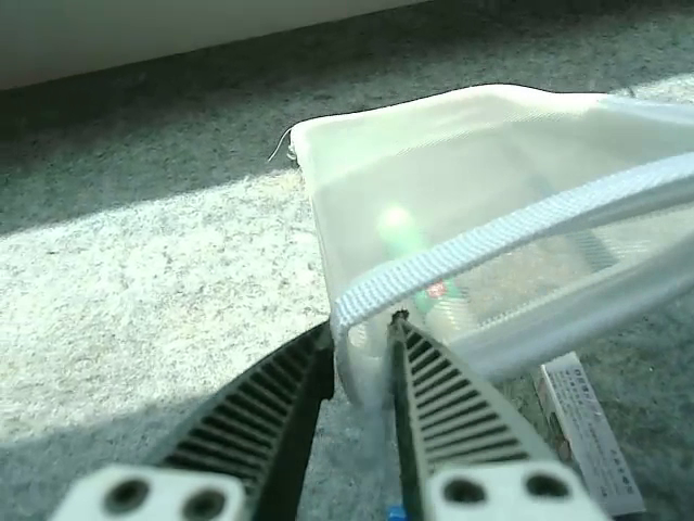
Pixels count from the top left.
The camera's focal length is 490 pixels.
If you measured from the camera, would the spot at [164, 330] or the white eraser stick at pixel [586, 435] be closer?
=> The closer one is the white eraser stick at pixel [586, 435].
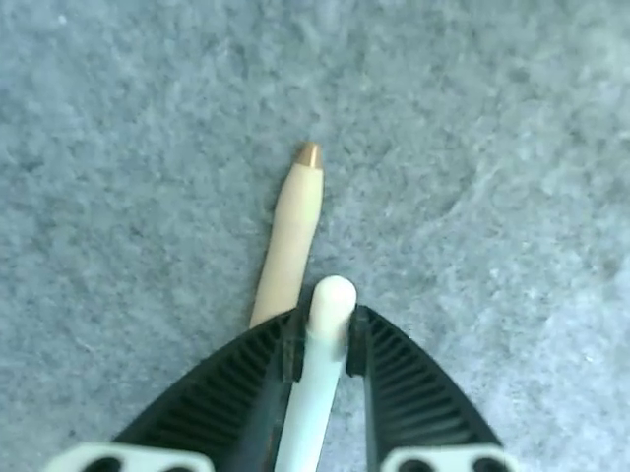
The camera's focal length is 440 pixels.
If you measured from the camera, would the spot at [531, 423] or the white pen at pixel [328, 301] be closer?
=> The closer one is the white pen at pixel [328, 301].
